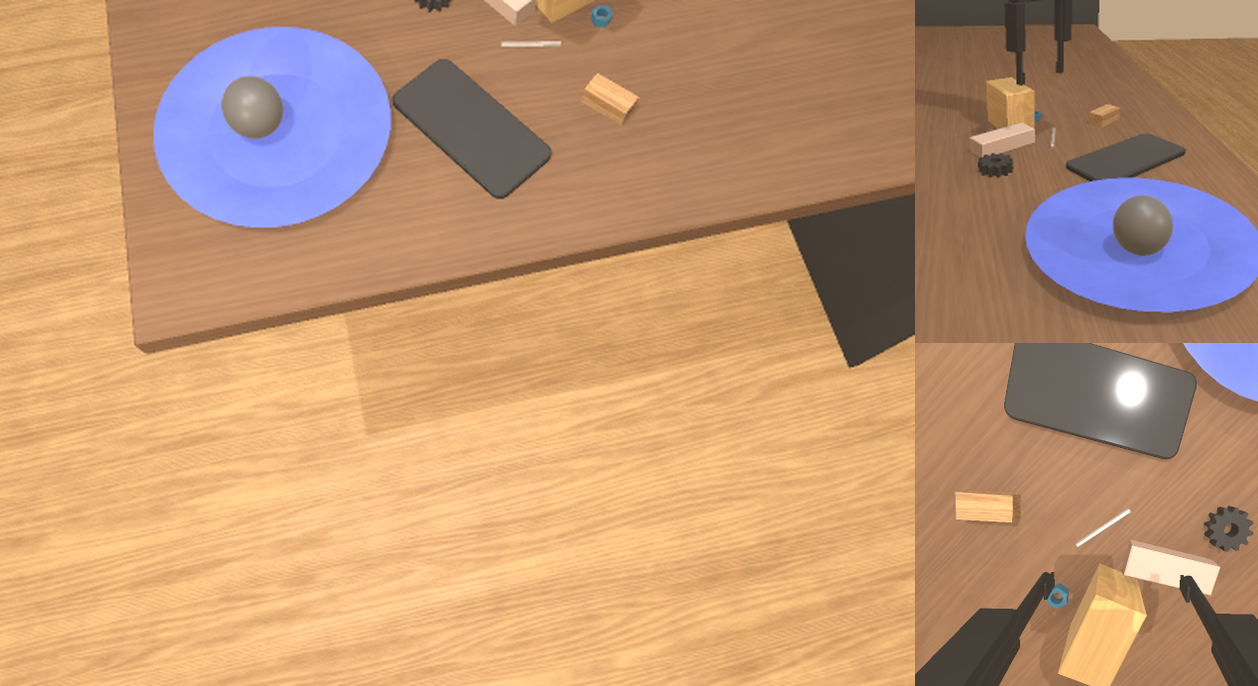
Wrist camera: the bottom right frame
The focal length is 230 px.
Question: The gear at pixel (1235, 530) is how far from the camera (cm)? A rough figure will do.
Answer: 21 cm

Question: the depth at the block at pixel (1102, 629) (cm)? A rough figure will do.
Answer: 18 cm

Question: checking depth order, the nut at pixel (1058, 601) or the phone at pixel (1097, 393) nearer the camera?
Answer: The phone

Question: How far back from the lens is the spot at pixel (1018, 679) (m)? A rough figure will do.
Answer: 0.27 m

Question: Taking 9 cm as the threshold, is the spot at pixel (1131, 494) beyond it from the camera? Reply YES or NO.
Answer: YES

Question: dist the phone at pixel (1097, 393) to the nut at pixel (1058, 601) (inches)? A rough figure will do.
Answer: 8 in

